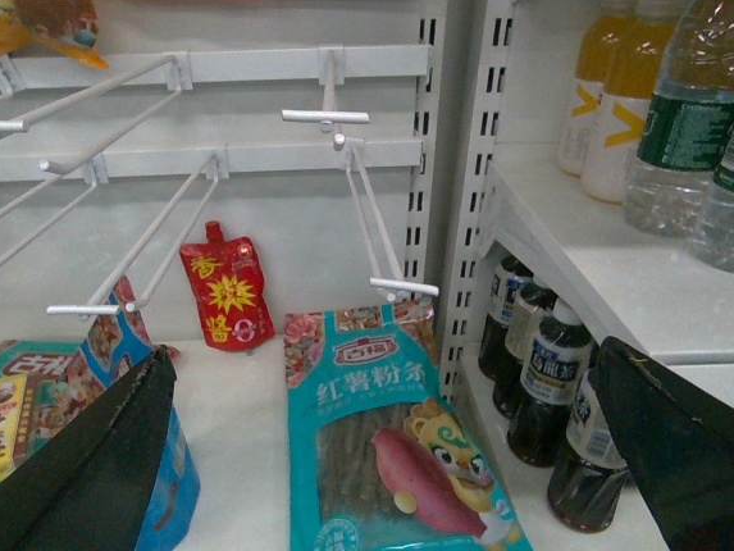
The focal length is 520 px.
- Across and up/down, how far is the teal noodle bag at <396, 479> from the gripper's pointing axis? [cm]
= right: 4.7 / down: 32.9
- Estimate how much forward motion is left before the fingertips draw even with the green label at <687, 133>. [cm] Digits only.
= 30.8
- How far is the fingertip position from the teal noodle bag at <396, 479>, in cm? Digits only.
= 39.5
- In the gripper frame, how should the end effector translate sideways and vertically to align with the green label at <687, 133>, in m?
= right: 0.264 / down: 0.047
